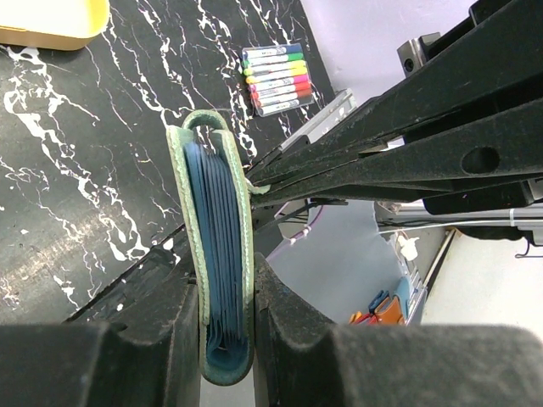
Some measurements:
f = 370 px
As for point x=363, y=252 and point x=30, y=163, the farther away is point x=363, y=252.
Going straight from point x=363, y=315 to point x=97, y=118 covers 25.4 inches.
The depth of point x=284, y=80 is 23.8 inches.
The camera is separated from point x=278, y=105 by 23.4 inches.
